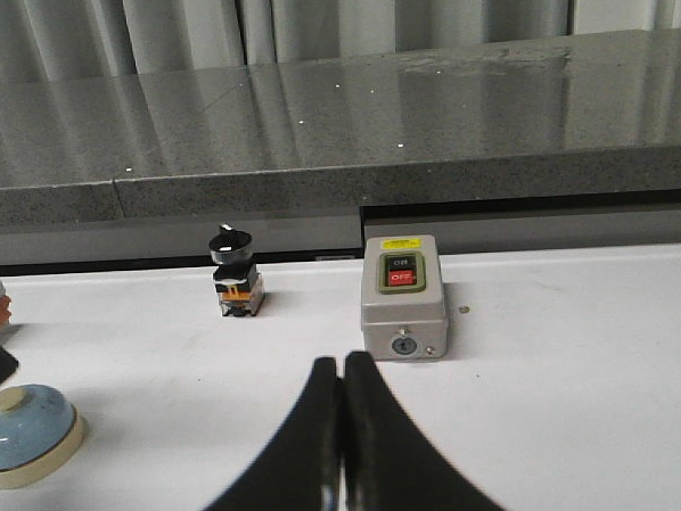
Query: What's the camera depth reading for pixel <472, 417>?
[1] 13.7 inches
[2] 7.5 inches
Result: [1]
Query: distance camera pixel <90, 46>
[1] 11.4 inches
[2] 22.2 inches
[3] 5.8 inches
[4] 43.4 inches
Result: [4]
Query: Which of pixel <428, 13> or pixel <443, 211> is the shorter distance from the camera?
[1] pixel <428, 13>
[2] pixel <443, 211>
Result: [2]
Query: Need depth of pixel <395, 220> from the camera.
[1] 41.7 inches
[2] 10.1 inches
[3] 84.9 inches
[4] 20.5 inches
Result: [4]
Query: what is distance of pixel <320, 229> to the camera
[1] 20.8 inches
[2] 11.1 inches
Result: [1]
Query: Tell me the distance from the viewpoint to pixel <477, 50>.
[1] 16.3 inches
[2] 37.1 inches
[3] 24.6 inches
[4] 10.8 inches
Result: [2]
